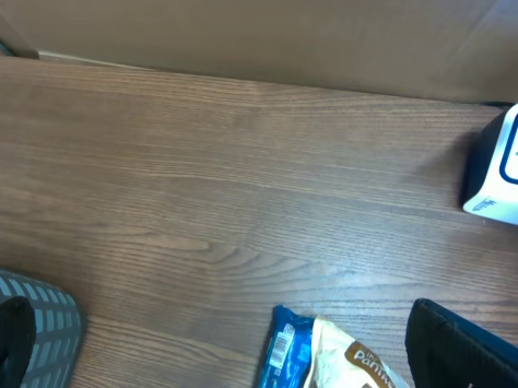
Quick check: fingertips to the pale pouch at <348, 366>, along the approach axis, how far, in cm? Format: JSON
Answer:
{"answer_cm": 19.2}
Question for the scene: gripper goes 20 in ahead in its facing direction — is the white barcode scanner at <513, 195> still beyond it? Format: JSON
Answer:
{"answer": false}
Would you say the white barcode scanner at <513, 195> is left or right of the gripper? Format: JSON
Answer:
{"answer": "right"}
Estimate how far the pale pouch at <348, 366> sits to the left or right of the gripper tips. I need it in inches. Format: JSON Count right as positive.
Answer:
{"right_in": 5.7}
